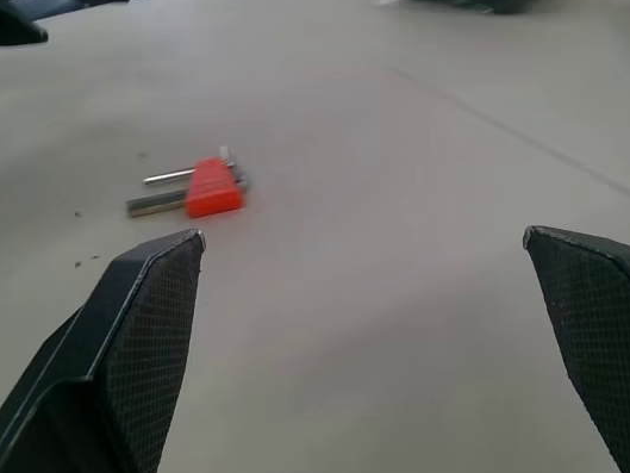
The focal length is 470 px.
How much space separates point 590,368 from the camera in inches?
3.18

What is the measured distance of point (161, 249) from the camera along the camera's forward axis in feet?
0.267

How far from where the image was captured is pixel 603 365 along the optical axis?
77 mm

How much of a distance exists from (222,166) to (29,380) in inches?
8.86

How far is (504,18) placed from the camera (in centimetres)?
43.4

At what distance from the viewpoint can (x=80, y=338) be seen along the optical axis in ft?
0.201

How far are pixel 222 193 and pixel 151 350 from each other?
0.182m

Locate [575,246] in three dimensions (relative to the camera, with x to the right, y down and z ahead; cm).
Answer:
(4.6, 0.2, 8.5)

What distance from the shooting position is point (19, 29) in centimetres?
26.7

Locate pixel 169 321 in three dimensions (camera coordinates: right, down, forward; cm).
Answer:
(-2.4, 1.4, 7.9)

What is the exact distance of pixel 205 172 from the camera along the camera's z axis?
0.877 ft

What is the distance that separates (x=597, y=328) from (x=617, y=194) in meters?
0.197

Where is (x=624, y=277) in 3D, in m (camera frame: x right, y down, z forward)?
(0.046, 0.006, 0.071)

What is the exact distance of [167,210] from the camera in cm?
25.5

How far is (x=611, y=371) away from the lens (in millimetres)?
75

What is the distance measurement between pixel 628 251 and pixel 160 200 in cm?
22.7
